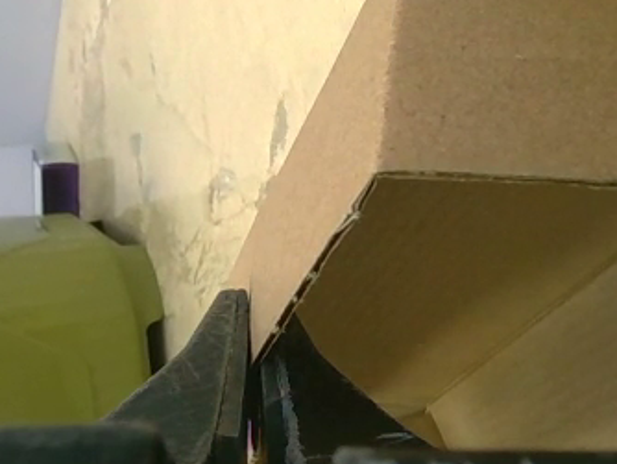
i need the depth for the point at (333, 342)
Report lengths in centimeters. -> The camera is 20.4 centimeters from the point at (333, 342).
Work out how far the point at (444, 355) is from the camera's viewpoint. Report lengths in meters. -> It's roughly 0.227 meters from the lens.
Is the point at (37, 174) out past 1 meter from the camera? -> No.
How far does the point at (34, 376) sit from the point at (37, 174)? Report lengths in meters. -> My estimate is 0.322 meters.
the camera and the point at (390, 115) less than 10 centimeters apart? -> Yes.
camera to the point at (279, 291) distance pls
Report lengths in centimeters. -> Approximately 11.2 centimeters.
